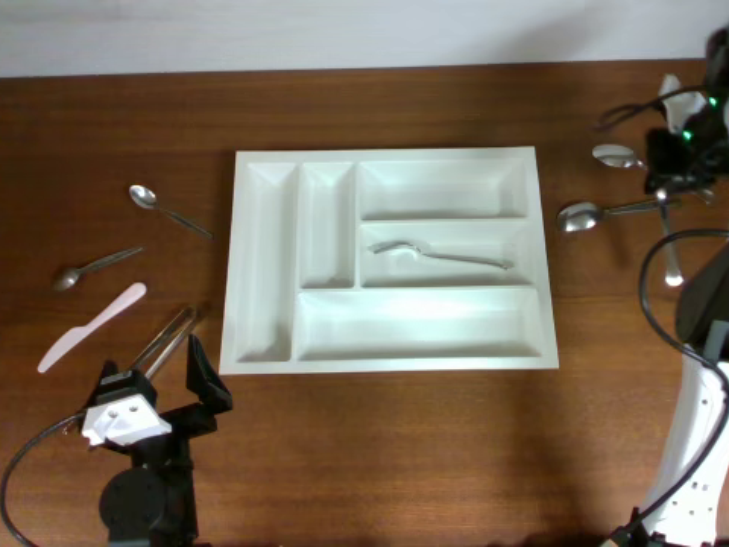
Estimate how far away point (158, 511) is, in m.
0.584
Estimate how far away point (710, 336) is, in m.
0.620
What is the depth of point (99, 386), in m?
0.732
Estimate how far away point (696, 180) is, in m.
0.825
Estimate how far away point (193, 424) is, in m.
0.708
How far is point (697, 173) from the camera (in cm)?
82.0
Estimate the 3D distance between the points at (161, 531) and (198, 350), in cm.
20.4
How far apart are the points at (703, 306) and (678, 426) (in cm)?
13.5
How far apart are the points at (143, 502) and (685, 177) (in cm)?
67.7
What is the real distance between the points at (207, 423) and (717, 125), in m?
0.622
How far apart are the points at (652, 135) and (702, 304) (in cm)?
29.3
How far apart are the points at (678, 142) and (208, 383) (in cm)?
59.2
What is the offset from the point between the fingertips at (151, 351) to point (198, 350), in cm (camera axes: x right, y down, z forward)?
5.4, -0.3, -0.8
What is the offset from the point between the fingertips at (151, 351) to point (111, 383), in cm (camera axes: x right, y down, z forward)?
-4.3, 3.5, -0.2
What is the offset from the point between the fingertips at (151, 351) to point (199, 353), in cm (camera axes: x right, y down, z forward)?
5.6, 0.1, -0.9
